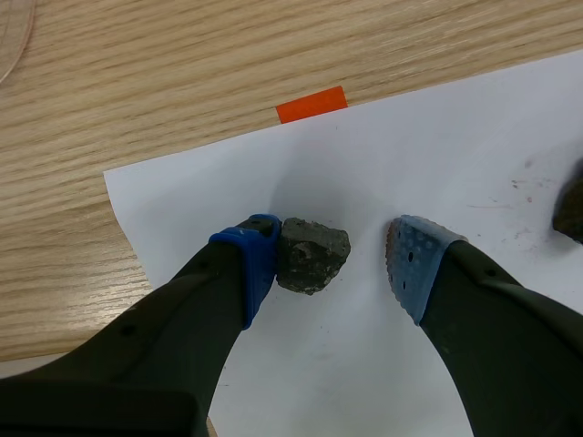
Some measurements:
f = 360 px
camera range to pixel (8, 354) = 15 centimetres
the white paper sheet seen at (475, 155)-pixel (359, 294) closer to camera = the white paper sheet seen at (475, 155)
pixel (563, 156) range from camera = 10 centimetres
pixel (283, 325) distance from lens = 13 centimetres
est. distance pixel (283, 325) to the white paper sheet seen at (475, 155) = 9 centimetres
